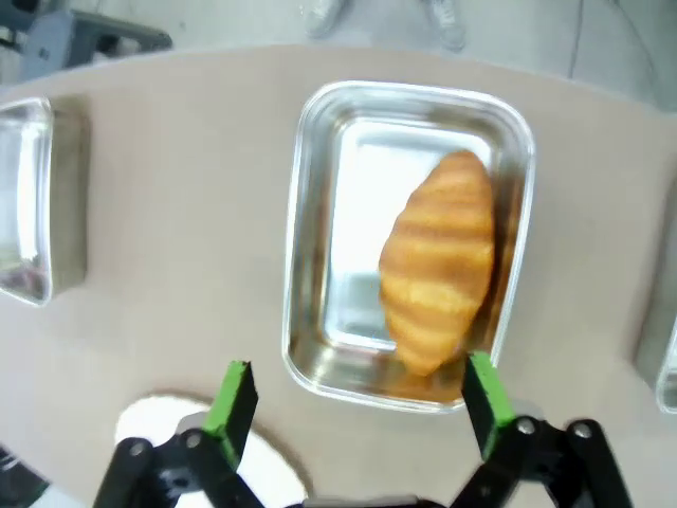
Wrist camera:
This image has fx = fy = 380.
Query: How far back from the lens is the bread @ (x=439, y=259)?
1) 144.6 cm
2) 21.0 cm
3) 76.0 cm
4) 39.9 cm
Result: 2
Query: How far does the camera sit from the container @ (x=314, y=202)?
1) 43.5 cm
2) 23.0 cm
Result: 2
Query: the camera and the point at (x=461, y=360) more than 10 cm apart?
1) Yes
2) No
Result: 1
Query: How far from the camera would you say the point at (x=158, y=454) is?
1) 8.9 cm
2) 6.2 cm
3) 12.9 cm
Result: 1
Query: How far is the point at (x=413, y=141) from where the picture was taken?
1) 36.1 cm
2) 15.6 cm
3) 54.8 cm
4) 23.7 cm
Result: 4
